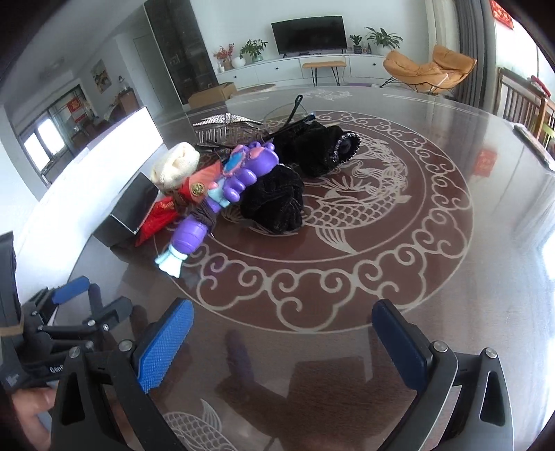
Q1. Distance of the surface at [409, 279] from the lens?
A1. 123 millimetres

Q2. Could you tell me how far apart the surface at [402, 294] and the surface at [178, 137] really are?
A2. 470 millimetres

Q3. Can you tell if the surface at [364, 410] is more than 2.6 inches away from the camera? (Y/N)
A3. Y

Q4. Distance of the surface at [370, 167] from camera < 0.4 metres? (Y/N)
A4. Y

